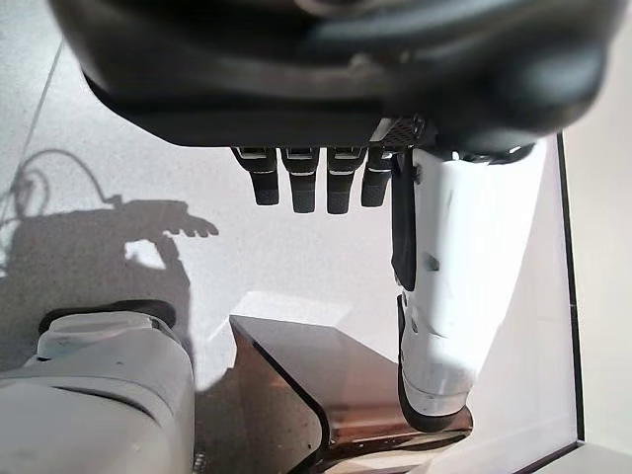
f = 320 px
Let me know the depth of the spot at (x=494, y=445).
108.3 centimeters
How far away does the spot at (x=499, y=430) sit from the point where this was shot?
110.8 centimeters
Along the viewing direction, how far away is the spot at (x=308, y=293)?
76.3 centimeters
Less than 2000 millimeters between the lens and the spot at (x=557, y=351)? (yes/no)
yes
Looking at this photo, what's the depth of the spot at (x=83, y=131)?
55.3 centimeters
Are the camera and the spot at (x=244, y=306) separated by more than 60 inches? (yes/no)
no
